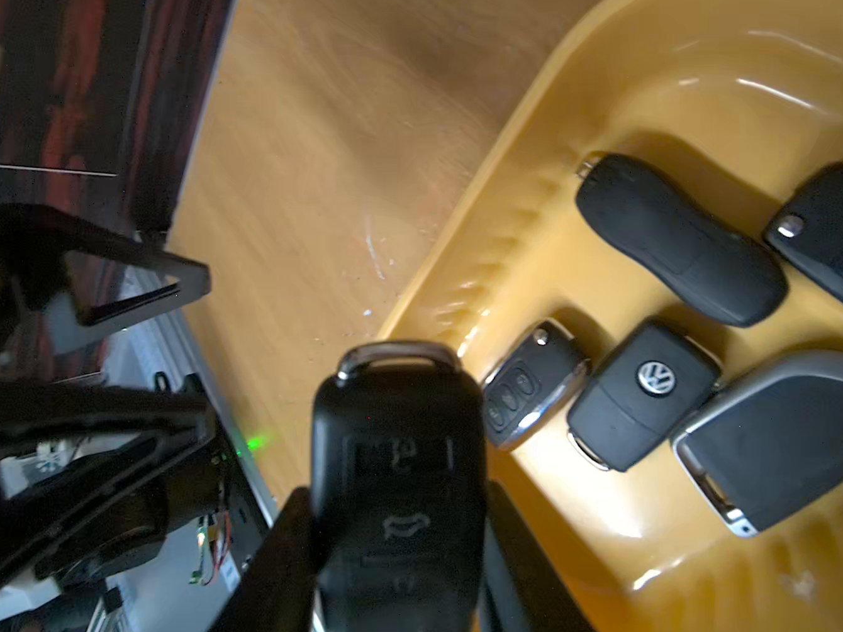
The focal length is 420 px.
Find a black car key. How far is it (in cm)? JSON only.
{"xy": [398, 468], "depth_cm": 7.2}
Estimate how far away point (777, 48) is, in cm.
14.2
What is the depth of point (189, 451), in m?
0.13
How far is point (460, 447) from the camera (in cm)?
7.3
